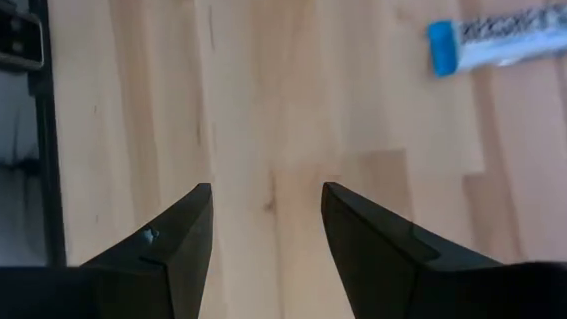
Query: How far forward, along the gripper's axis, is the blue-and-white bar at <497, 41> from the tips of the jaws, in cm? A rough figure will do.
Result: The blue-and-white bar at <497, 41> is 10 cm ahead.
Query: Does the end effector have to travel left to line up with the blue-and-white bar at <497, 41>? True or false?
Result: False
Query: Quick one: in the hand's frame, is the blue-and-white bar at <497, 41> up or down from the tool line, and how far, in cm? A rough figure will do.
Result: Move 5 cm up.
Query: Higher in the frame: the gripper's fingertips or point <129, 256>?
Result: In the frame, the gripper's fingertips appear higher than point <129, 256>.
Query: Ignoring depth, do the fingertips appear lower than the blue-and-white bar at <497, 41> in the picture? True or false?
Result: True.
